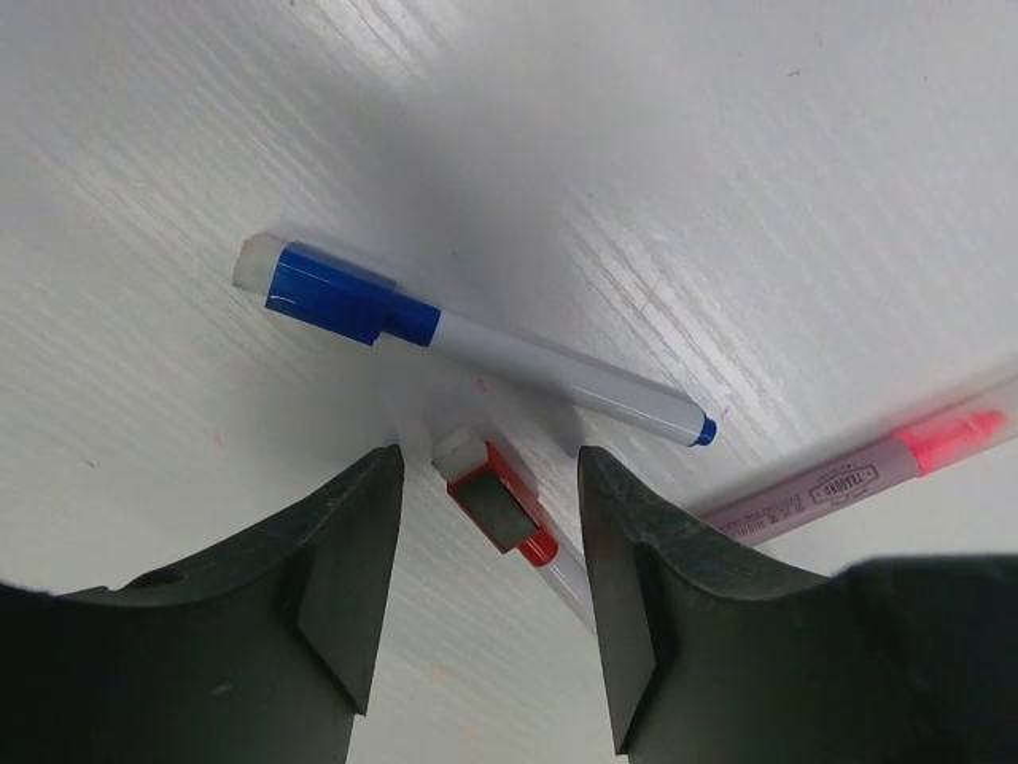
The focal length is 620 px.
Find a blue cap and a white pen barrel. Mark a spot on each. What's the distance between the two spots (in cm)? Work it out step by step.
Blue cap: at (323, 290), depth ≈ 12.0 cm
White pen barrel: at (644, 405), depth ≈ 14.5 cm
Difference in the image plane ≈ 7.1 cm
Depth difference = 14.5 - 12.0 = 2.5 cm
Total distance = √(difference in the image plane² + depth difference²) = √(7.1² + 2.5²) = 7.5 cm
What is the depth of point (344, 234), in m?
0.13
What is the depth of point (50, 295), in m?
0.13
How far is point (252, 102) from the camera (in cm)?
11.6
